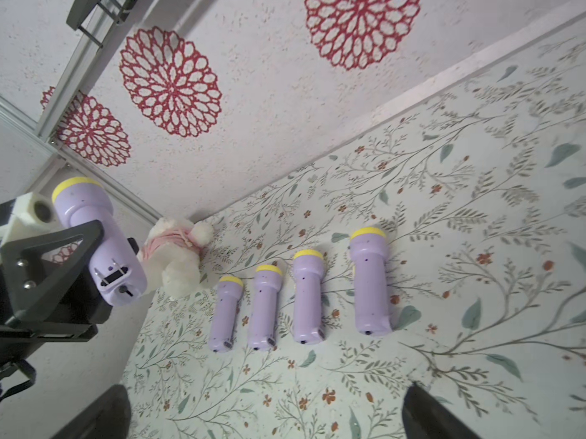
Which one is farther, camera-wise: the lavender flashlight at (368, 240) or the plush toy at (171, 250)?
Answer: the plush toy
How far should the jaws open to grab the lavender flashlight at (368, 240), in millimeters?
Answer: 36 millimeters
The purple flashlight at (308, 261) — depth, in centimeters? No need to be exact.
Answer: 40 centimeters
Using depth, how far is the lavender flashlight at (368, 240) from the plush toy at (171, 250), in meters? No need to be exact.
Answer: 0.45 meters
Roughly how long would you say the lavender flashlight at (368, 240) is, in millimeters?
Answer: 123 millimeters
